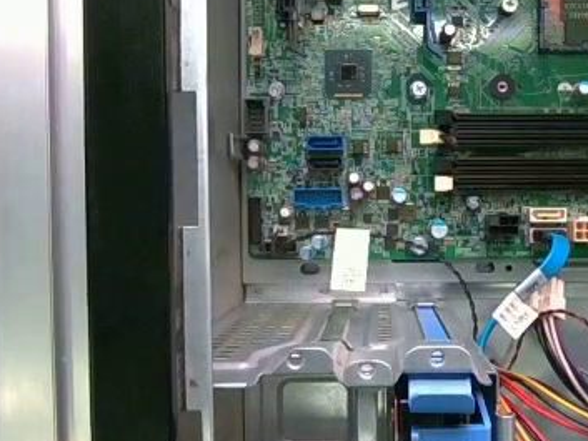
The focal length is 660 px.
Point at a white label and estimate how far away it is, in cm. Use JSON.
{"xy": [352, 242], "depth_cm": 25.3}
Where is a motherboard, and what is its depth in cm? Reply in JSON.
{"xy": [455, 97], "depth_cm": 30.7}
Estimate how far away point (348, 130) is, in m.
0.306
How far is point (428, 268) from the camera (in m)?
0.315
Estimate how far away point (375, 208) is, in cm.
30.7
